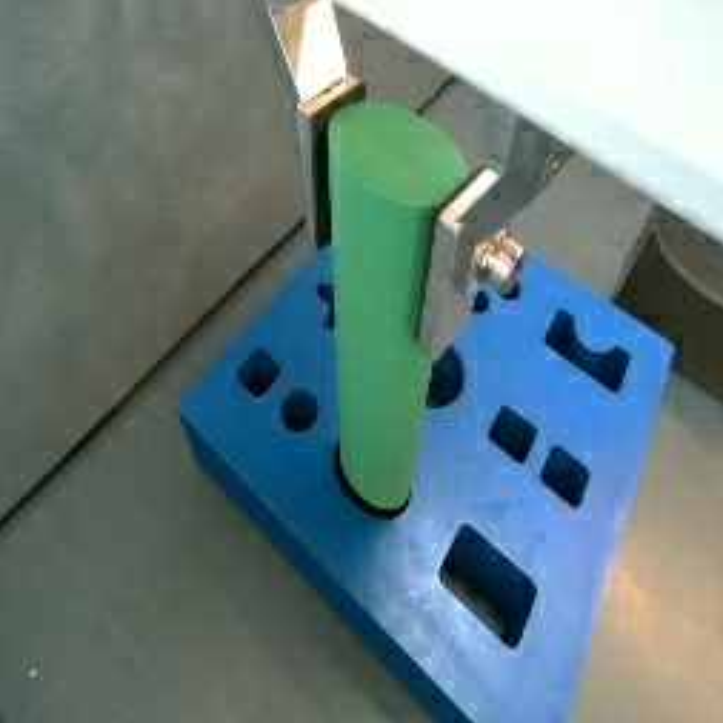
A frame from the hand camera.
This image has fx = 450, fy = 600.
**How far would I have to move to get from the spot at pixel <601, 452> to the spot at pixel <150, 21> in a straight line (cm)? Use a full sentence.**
The distance separating the spot at pixel <601, 452> and the spot at pixel <150, 21> is roughly 37.4 cm.

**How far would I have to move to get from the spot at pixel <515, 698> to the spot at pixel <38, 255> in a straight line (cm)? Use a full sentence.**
The distance separating the spot at pixel <515, 698> and the spot at pixel <38, 255> is roughly 32.9 cm.

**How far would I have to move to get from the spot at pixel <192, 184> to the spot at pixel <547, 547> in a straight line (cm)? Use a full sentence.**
The distance separating the spot at pixel <192, 184> and the spot at pixel <547, 547> is roughly 30.6 cm.

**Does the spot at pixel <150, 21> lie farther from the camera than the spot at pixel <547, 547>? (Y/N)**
Y

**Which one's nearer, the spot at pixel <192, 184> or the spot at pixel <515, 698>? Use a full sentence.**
Of the spot at pixel <192, 184> and the spot at pixel <515, 698>, the shallower in depth is the spot at pixel <515, 698>.

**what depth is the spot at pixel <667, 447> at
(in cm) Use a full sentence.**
Measured from the camera, the spot at pixel <667, 447> is 32.2 cm away.

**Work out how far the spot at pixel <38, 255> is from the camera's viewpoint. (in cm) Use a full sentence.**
Looking through the camera, the spot at pixel <38, 255> is about 27.9 cm away.

